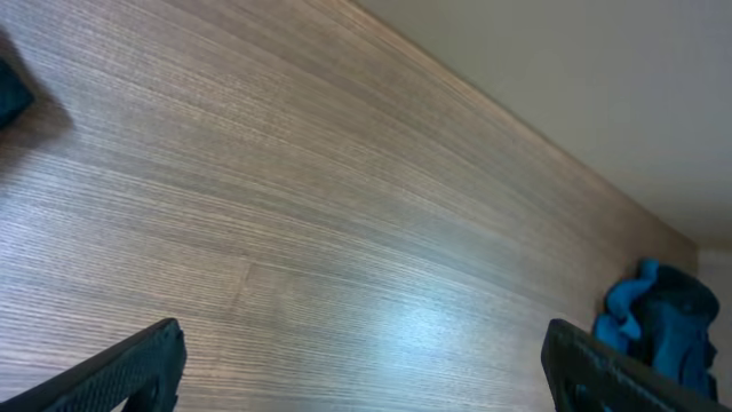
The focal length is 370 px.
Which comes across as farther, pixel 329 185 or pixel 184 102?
pixel 329 185

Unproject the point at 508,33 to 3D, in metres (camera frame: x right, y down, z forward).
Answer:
(0.145, -0.177, 0.378)

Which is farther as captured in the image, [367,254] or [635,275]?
[635,275]

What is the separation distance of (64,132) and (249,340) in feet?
0.67

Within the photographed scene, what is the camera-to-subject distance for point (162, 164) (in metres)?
0.28

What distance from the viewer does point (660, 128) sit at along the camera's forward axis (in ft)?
1.50

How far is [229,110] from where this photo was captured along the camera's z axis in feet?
1.03

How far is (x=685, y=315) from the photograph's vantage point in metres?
0.64

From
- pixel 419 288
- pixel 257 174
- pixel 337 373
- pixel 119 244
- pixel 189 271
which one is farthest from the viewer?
pixel 419 288

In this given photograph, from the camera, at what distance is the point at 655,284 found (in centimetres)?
63.2

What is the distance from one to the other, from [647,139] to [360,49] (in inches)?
15.71

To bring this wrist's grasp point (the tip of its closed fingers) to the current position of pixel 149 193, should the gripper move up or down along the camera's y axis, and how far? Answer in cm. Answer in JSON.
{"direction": "up", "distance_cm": 4.3}

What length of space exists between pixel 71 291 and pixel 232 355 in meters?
0.12

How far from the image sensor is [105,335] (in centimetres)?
25.8

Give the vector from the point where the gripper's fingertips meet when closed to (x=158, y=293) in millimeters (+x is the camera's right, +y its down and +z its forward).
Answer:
(-155, 31, 181)

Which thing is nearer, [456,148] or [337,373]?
[337,373]

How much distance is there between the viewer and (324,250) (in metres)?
0.35

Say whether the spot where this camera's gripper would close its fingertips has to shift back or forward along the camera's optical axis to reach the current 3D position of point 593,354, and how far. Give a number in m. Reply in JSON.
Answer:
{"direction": "back", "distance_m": 0.020}

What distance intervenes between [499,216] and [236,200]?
0.33 m

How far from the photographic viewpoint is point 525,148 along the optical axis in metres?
0.52

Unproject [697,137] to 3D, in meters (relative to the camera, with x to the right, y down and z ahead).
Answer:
(0.411, -0.086, 0.457)

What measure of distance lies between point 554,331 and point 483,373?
40.4 centimetres

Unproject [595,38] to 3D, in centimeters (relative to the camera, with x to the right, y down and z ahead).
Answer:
(21.9, -16.2, 35.3)

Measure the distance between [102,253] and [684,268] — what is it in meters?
1.00

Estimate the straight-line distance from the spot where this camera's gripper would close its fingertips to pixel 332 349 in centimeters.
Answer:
27.1

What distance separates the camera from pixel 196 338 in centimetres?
28.8

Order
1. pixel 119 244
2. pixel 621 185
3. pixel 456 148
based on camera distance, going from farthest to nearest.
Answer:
1. pixel 621 185
2. pixel 456 148
3. pixel 119 244
